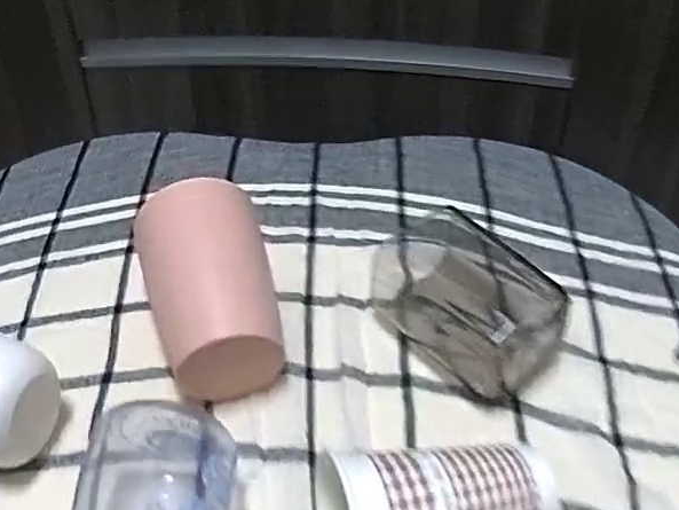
Query: What does the pink cup at pixel column 203, row 257 measure across?
Result: approximately 0.064m
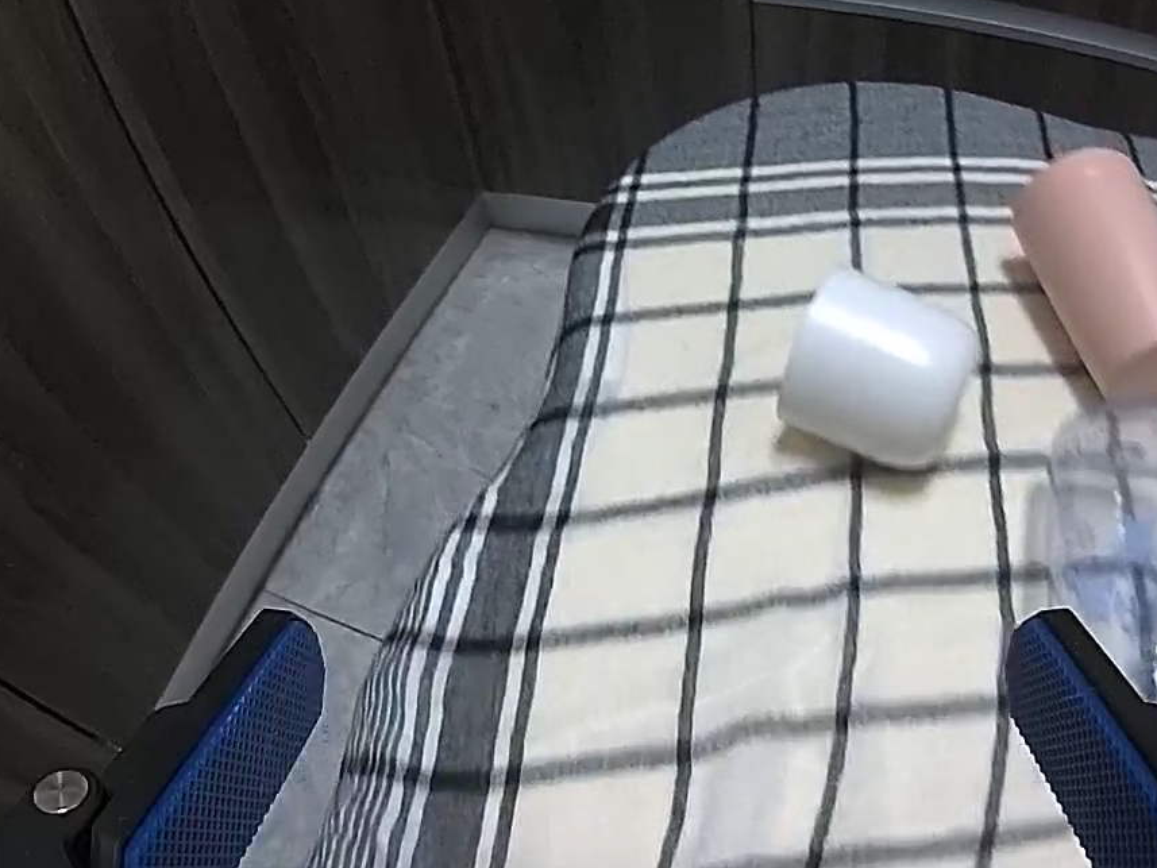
Query: What does the white cup at pixel column 879, row 363 measure across?
Result: approximately 0.063m
